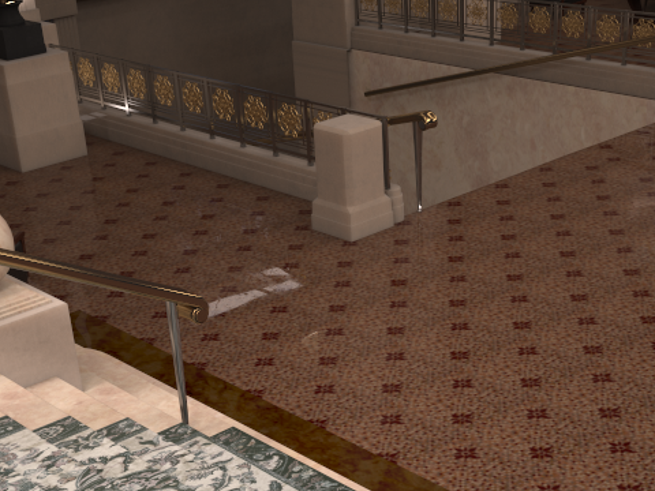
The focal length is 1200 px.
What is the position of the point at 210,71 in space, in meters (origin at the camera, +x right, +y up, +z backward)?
(-2.17, 3.18, -23.20)

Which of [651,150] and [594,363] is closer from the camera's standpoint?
[594,363]

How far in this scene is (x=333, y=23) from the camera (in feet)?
50.9

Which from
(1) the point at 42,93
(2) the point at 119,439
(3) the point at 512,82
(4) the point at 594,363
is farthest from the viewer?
(3) the point at 512,82

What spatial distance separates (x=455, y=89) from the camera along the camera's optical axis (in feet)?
46.8

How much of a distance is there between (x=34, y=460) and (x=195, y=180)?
6.04 metres

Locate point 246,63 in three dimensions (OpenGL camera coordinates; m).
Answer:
(-1.54, 3.41, -23.72)

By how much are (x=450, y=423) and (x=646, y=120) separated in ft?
22.7

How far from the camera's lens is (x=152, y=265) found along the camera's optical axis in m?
8.84

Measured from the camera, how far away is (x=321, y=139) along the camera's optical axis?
902 cm

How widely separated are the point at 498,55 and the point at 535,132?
3.12 feet

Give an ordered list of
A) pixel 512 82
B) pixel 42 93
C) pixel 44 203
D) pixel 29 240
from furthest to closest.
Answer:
pixel 512 82, pixel 42 93, pixel 44 203, pixel 29 240

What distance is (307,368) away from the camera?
7075 mm

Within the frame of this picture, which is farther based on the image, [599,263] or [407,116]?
[407,116]

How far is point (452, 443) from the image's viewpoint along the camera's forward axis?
6144 millimetres

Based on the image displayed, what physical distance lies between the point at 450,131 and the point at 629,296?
6.93 metres

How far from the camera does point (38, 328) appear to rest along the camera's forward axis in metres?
6.03

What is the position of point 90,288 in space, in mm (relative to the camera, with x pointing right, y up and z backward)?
(-1658, -304, -8482)

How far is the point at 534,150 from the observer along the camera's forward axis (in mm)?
13616

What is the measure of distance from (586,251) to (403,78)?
21.9 feet

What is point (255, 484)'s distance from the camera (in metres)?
5.31

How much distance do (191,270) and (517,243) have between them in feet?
7.74
